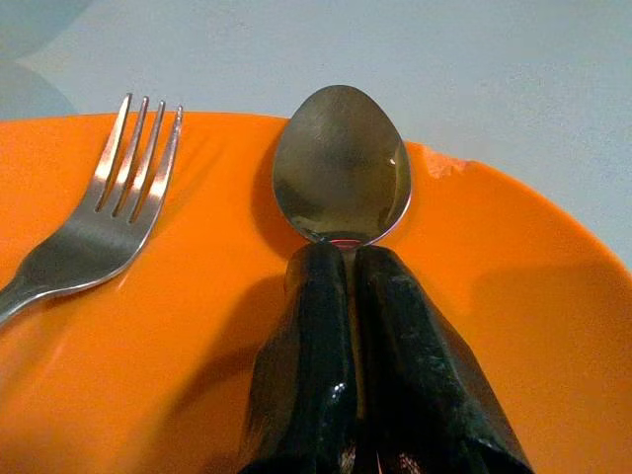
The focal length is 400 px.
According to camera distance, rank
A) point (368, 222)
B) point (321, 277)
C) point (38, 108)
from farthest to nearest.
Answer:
point (38, 108) > point (368, 222) > point (321, 277)

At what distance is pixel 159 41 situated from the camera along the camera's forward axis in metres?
0.18

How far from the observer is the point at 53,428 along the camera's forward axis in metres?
0.09

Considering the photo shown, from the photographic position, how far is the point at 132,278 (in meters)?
0.11

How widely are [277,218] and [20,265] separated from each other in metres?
0.07

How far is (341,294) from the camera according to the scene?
0.08 metres

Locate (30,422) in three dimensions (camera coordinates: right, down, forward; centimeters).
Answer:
(-6.6, 4.4, 9.2)

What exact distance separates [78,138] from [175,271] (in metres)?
0.06

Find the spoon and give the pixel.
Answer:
[342,163]

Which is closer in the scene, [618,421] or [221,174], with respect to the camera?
[618,421]

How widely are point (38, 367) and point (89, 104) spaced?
103 mm

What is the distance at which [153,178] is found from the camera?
0.12 meters

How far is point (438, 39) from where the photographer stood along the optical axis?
187 mm

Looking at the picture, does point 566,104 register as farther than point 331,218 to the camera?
Yes

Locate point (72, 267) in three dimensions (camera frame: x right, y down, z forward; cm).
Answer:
(-6.4, 0.9, 10.4)

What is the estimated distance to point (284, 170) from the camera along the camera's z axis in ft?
0.39

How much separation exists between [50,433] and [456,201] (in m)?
0.12

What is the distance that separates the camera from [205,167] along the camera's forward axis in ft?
0.41
